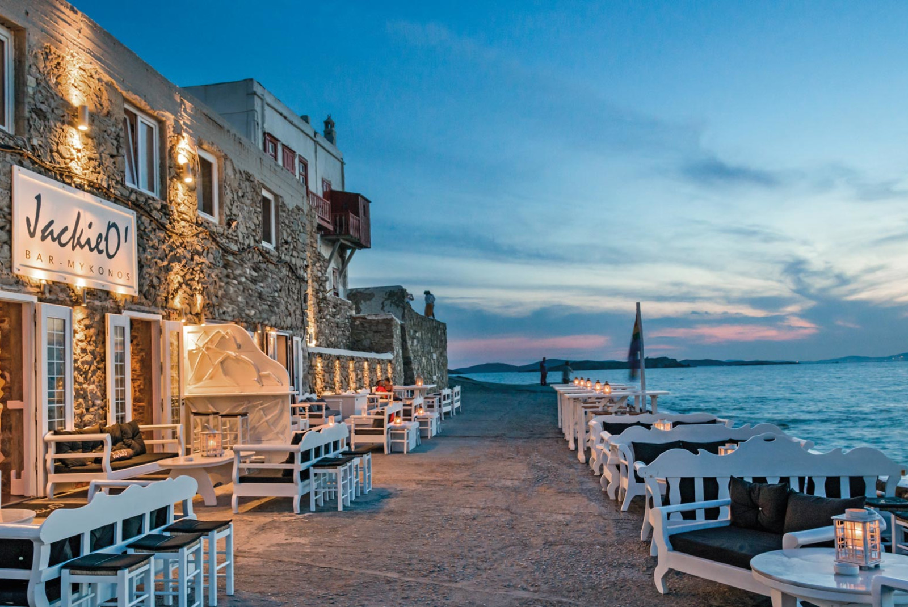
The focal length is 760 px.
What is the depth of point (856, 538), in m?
3.244
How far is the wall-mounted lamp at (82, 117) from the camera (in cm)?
874.2
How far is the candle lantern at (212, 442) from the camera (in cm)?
788.7
